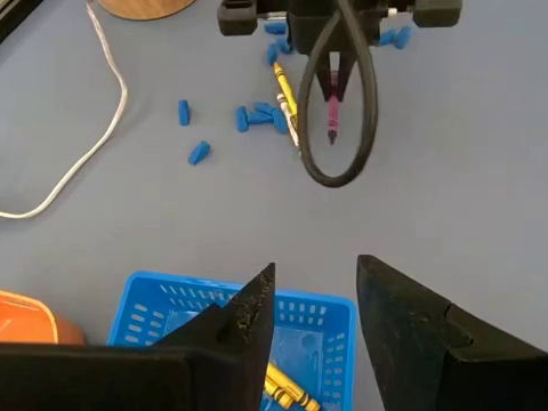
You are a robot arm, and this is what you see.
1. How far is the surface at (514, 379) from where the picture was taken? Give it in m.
Its depth is about 0.045 m.
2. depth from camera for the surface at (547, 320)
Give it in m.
About 0.276 m.
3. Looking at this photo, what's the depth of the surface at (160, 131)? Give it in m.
Its depth is about 0.370 m.
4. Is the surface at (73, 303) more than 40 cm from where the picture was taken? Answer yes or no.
No.
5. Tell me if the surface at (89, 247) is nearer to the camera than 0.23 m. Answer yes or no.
No.
